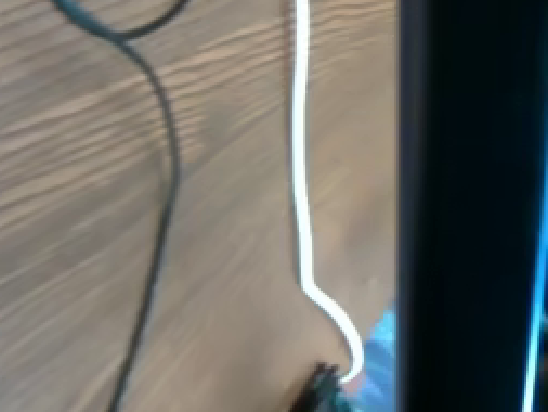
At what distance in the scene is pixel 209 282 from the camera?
0.556 metres

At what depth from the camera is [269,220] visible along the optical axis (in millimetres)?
632

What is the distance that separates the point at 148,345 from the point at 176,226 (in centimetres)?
8.3

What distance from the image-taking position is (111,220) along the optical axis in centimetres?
45.6

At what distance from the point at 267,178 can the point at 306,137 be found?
7.7 centimetres

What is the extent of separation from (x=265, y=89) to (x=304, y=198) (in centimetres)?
12.8

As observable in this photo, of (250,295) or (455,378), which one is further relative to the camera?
(250,295)

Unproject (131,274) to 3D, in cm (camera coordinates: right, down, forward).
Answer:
(-8.8, 4.4, 47.8)

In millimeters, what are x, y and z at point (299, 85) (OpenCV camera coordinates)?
(26, -109, 648)

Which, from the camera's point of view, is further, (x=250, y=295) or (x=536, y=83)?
(x=250, y=295)

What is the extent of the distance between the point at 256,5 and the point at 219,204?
16.0cm

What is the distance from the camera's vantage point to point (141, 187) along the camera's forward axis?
479 mm

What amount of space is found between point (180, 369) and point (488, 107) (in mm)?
512

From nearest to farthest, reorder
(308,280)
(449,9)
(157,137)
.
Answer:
1. (449,9)
2. (157,137)
3. (308,280)

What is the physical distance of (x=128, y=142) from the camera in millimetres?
462

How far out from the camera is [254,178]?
23.69 inches

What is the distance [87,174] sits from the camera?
0.436m

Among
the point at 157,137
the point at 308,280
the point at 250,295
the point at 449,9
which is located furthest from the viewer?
the point at 308,280

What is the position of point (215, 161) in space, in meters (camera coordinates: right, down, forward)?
(-0.041, -0.033, 0.547)

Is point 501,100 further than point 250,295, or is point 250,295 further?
point 250,295

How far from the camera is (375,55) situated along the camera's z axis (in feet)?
2.660

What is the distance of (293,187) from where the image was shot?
0.662m

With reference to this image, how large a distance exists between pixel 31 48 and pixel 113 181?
9.5cm
